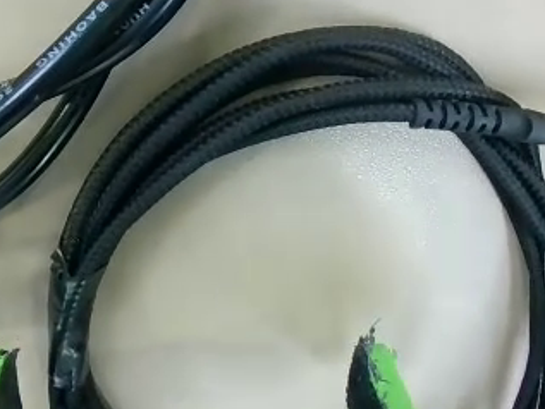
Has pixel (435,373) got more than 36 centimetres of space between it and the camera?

no

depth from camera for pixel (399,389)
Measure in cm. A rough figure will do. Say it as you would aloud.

twelve centimetres

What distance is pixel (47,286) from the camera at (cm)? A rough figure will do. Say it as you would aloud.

fifteen centimetres

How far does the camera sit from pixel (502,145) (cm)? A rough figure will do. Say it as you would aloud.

fourteen centimetres

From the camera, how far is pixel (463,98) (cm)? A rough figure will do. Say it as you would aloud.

thirteen centimetres

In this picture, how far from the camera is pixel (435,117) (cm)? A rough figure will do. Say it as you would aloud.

thirteen centimetres

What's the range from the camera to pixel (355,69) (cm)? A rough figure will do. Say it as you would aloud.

fourteen centimetres

